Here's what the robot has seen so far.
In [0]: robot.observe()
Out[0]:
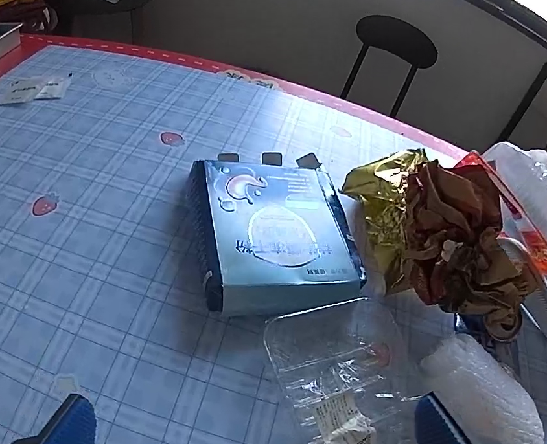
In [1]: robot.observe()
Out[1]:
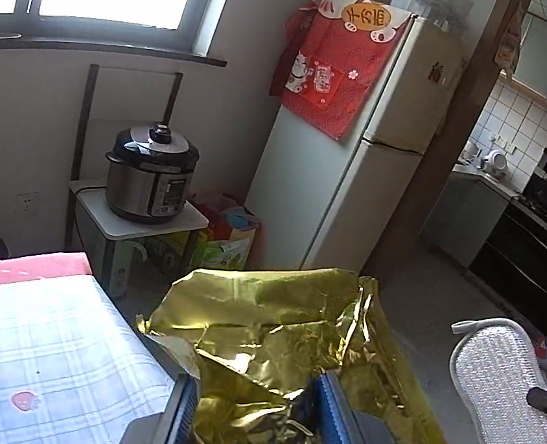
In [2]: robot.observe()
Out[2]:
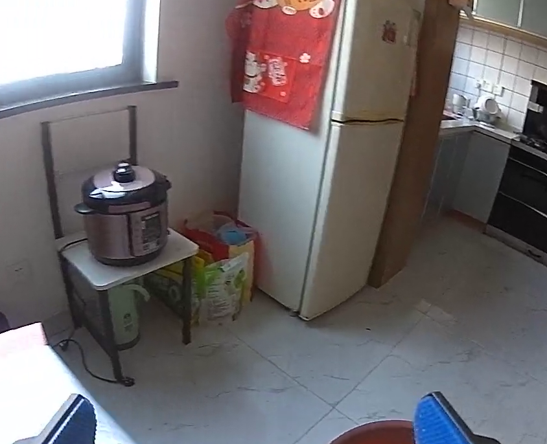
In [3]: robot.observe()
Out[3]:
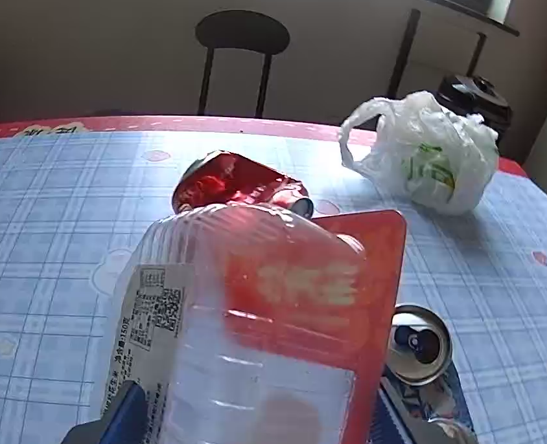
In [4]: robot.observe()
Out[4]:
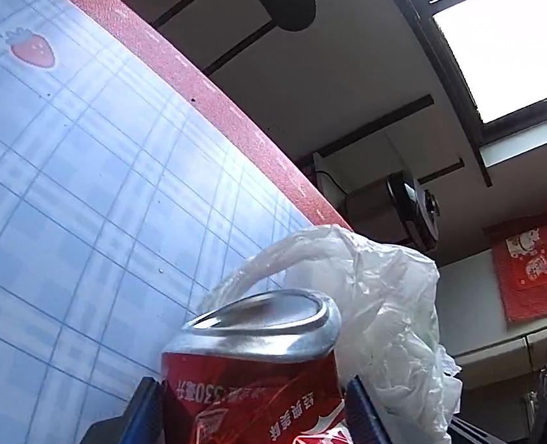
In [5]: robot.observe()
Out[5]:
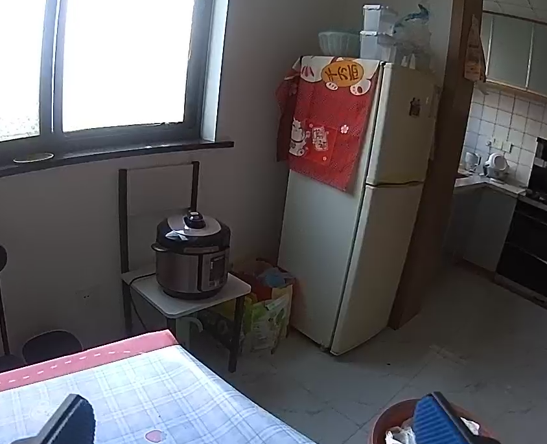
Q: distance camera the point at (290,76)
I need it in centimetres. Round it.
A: 175 cm
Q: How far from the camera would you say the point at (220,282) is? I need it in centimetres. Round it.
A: 143 cm
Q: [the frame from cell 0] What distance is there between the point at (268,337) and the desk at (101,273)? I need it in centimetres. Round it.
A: 14 cm
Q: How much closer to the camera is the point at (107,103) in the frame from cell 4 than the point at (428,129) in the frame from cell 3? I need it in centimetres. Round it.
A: 21 cm
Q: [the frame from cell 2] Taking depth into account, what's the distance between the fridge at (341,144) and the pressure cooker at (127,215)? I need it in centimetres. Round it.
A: 73 cm
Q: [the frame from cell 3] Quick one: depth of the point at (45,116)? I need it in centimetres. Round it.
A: 108 cm
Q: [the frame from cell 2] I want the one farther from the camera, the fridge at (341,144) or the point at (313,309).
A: the point at (313,309)
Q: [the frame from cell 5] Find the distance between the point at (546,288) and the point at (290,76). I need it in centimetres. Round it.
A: 260 cm
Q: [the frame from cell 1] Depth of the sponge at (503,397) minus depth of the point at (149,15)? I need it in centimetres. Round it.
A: -105 cm
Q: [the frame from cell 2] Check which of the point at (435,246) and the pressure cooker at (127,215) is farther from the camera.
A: the point at (435,246)
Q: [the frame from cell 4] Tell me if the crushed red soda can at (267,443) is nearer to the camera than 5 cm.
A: no
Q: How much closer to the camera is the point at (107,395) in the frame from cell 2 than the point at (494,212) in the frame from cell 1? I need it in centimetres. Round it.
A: 161 cm
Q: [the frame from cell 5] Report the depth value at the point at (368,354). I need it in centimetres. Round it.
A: 191 cm
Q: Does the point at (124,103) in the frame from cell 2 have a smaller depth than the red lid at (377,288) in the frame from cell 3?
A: no
